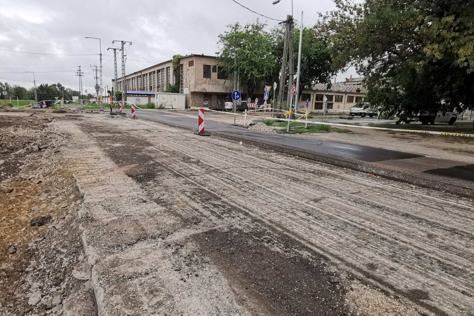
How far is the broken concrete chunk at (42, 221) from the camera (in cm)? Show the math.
Edge pixels: (30, 221), (51, 218)
Real size ≈ 32.3 cm
Size in pixels = sqrt((51 - 30)^2 + (221 - 218)^2) = 21 px
Focal length ≈ 290 px
Depth = focal length * real size / size in pixels = 290 * 32.3 / 21 = 446.0 cm
